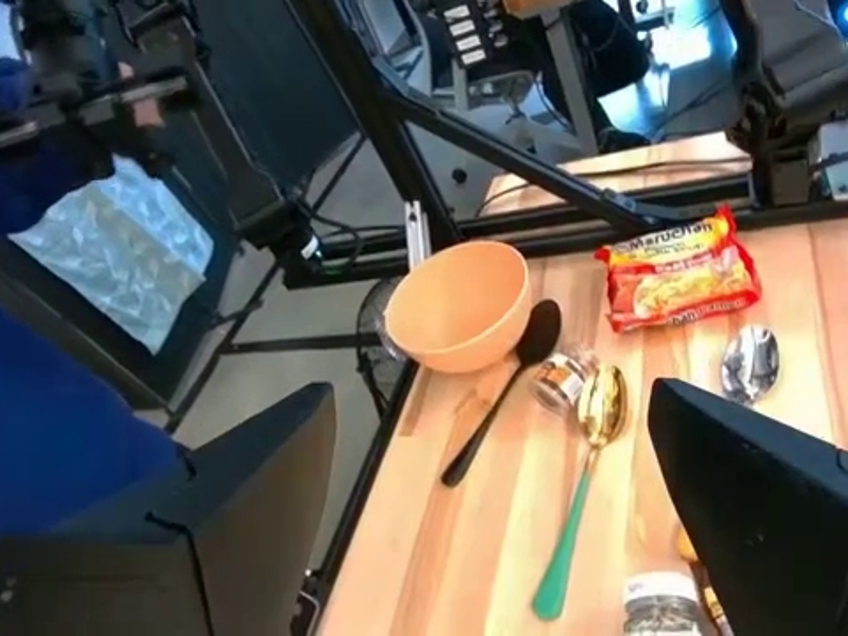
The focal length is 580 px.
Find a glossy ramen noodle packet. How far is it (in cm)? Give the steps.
Location: (684, 276)
Opposite edges: (610, 298), (747, 252)
Span in the image = sqrt((747 - 610)**2 + (298 - 252)**2) = 145 px
True span ~ 12.4 cm
Distance from the camera = focal length * true span / span in the image = 580 * 12.4 / 145 = 49.6 cm
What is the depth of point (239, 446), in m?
0.08
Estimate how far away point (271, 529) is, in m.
0.08
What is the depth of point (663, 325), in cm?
52.3
